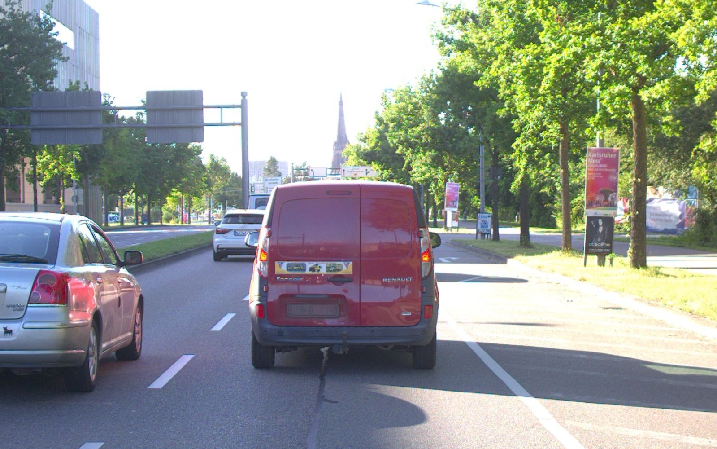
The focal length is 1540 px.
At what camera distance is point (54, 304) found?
1117 centimetres

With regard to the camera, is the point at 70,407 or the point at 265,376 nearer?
the point at 70,407

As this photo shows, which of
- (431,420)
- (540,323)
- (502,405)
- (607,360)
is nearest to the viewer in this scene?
(431,420)

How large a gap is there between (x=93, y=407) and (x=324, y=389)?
2124 millimetres

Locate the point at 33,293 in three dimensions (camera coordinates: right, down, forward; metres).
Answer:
(-2.36, 0.50, 11.15)

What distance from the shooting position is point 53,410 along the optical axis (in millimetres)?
11513

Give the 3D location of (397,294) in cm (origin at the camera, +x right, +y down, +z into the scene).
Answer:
(34, 61, 1349)

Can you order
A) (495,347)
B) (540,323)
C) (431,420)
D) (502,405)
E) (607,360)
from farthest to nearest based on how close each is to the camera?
(540,323)
(495,347)
(607,360)
(502,405)
(431,420)

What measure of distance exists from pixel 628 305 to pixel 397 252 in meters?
11.3

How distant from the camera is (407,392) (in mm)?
12790

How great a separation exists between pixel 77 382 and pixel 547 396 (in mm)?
3853

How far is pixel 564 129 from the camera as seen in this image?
41.1 meters

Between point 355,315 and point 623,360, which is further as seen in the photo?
point 623,360

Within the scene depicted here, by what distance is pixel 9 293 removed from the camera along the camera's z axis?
11002 mm

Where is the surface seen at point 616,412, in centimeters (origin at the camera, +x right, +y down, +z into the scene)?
(195, 141, 1158)

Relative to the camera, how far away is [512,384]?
13.4 m

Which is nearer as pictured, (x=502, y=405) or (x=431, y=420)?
(x=431, y=420)

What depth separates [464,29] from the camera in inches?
2044

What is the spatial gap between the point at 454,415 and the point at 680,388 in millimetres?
2805

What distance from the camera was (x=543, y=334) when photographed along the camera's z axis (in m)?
18.7

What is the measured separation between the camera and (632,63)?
28.3 metres

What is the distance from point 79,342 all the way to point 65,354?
0.16 metres

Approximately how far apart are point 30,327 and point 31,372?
12.7 inches
